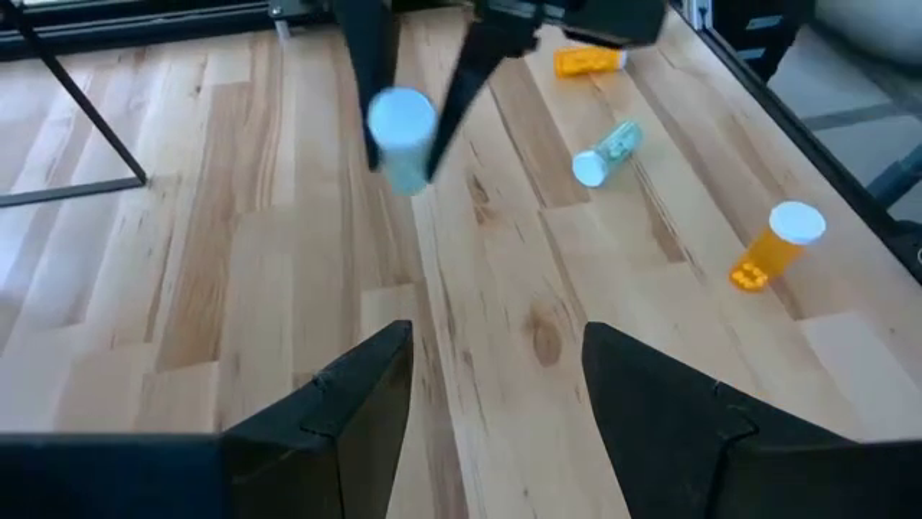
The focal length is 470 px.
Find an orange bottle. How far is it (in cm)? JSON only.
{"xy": [795, 229], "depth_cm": 25.5}
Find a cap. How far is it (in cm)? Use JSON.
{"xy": [414, 127], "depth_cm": 19.0}
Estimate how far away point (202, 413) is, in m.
0.264
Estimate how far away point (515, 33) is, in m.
0.199
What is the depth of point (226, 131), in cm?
40.3
